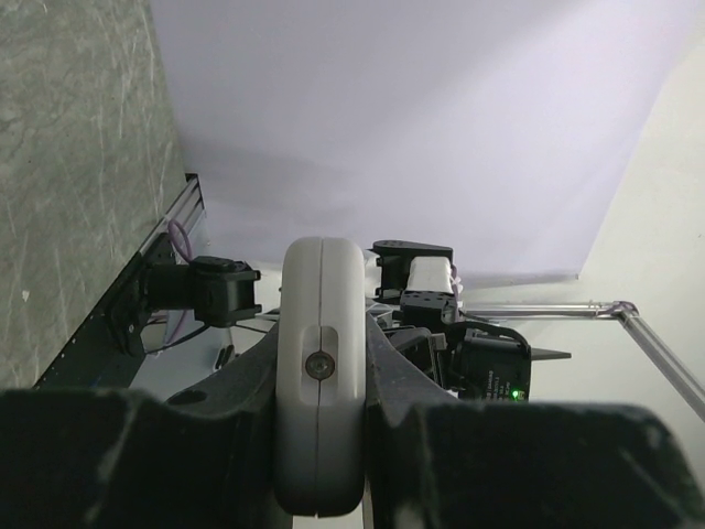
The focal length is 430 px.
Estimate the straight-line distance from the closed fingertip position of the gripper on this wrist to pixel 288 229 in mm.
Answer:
760

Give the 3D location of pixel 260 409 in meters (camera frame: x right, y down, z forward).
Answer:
(-0.016, 0.024, 0.074)

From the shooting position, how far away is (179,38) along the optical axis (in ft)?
2.185

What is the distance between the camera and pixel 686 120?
863mm

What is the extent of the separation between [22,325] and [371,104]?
606 mm

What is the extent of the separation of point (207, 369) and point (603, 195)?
907mm

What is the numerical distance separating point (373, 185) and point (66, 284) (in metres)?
0.567

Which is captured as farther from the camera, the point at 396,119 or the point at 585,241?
the point at 585,241

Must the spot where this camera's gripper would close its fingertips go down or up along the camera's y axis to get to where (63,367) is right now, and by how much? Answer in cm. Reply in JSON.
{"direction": "down", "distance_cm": 8.0}

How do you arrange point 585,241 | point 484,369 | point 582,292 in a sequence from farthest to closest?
point 582,292
point 585,241
point 484,369

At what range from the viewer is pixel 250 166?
80.4 cm

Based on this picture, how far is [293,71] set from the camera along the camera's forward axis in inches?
27.98

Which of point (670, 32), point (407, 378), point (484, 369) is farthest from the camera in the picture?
point (670, 32)

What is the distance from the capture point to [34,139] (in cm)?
37.9

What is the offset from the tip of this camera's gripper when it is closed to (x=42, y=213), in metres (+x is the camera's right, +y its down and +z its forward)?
(-0.275, -0.067, 0.239)

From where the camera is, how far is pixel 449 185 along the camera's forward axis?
34.11 inches

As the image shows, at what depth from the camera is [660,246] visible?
1035mm

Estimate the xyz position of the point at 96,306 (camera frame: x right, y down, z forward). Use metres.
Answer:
(-0.283, 0.044, 0.475)

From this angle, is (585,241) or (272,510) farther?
(585,241)

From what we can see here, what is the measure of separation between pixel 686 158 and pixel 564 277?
351 millimetres

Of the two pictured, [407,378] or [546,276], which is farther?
[546,276]

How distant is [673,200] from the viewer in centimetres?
96.5

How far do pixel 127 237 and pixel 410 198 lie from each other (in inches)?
20.95

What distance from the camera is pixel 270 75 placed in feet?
2.336

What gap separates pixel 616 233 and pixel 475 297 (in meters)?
0.359

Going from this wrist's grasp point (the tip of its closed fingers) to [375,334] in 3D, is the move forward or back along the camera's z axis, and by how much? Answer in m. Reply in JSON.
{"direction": "back", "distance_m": 0.031}

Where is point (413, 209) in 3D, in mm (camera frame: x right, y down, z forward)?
(129, -118, 892)
